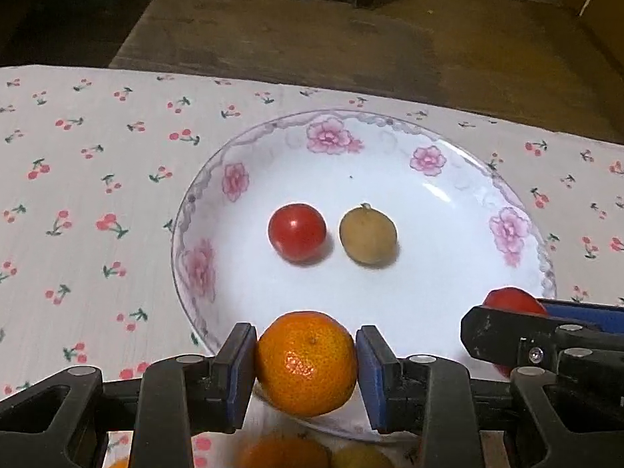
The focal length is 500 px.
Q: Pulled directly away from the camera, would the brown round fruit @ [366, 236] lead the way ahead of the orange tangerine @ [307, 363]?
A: Yes.
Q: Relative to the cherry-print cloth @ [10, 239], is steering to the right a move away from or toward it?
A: Away from.
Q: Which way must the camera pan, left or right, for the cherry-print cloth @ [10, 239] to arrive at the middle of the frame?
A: Left.
